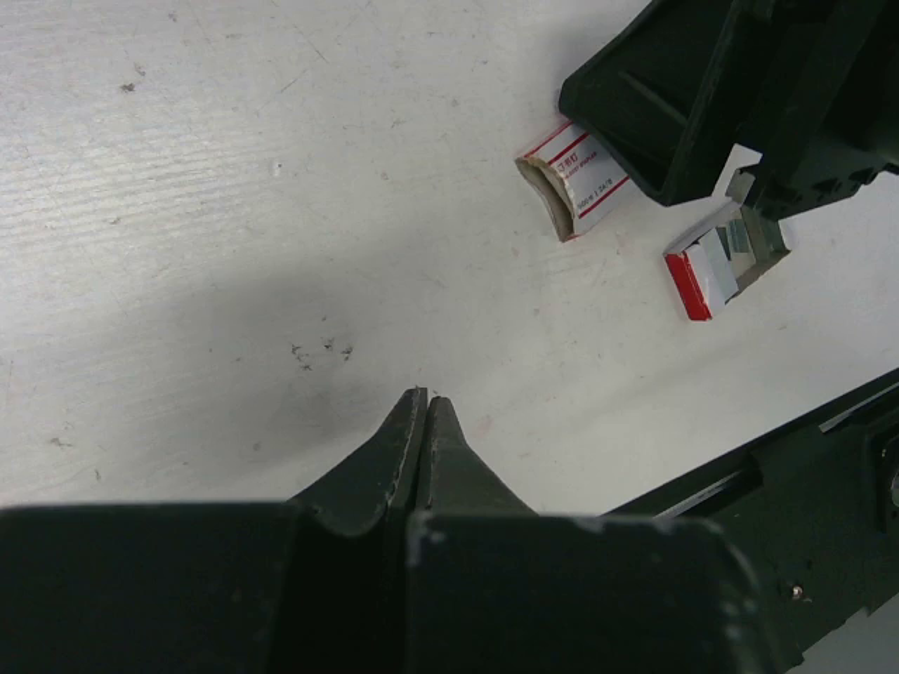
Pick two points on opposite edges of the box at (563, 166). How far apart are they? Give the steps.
True span ≈ 4.1 cm
Opposite edges: (542, 139), (602, 218)
Apparent span = √((602 - 542)² + (218 - 139)²) = 99 px
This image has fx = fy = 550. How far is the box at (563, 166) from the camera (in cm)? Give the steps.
Distance = focal length · true span / apparent span = 550 · 4.1 / 99 = 22.8 cm
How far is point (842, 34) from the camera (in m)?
0.123
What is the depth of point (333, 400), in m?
0.205
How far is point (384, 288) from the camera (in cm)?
20.6
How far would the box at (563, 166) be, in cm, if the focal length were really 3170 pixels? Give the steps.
Distance = focal length · true span / apparent span = 3170 · 4.1 / 99 = 131.3 cm
